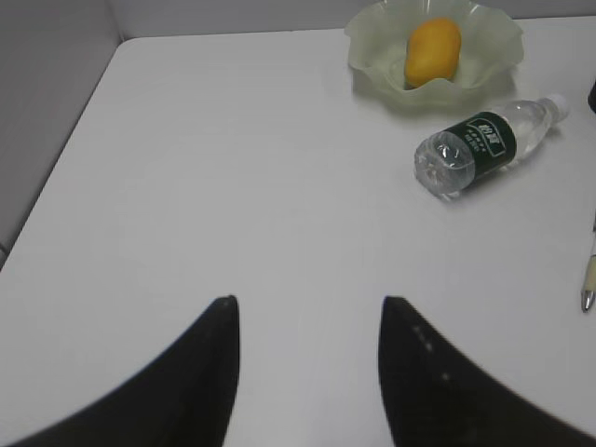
Query: how far away is the surface at [254, 291] from the camera in this shot
Reply in plain English.
Result: It's roughly 39.0 cm from the lens.
Query: Tell me the distance from the camera to the surface at [424, 130]. Reply in plain English.
Result: That's 51.6 cm.
Query: Give me the depth of the surface at [593, 361]. Reply in plain English.
Result: That's 33.5 cm.
Query: Estimate depth: the surface at [243, 266]. Reply in plain English.
Result: I'd say 40.8 cm.
Query: How far away from the viewer does the surface at [480, 134] sit? Reply in plain English.
Result: About 42.1 cm from the camera.
Query: Distance from camera to the surface at [170, 372]: does it exceed 6 cm?
Result: yes
